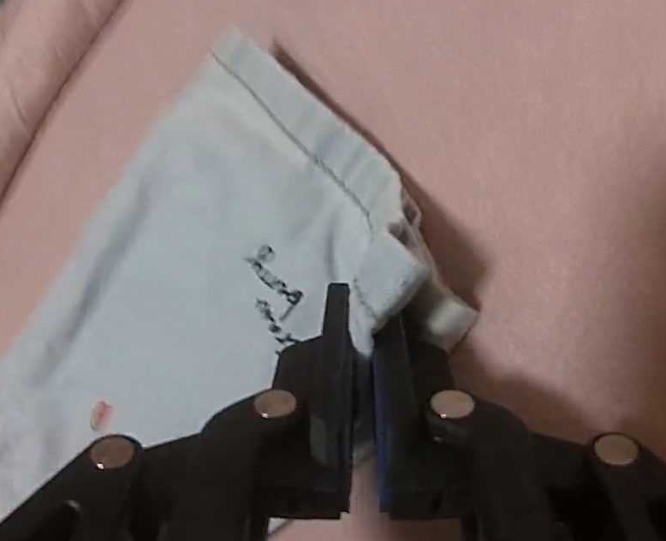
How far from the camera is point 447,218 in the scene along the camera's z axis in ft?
0.418

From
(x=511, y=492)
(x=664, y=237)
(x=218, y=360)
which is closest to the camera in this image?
(x=511, y=492)

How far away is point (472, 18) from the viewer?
5.44 inches

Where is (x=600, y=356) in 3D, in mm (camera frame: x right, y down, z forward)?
(53, 20, 96)

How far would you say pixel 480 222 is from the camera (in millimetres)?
121

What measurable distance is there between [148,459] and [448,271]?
80 mm

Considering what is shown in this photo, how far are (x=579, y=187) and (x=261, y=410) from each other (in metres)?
0.081

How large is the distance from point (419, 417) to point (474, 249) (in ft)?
0.161

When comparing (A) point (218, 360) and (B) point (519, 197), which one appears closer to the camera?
(B) point (519, 197)

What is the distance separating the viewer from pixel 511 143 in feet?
0.395

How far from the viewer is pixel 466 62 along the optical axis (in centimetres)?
13.6

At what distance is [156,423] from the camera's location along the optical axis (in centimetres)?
17.4

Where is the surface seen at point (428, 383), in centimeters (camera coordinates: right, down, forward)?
(1.7, 2.1, 9.5)

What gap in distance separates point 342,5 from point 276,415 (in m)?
0.162

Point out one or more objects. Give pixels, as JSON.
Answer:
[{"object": "pants", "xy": [211, 261]}]

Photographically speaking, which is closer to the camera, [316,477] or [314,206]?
[316,477]

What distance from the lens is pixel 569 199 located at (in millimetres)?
107

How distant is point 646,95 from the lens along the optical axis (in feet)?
0.326
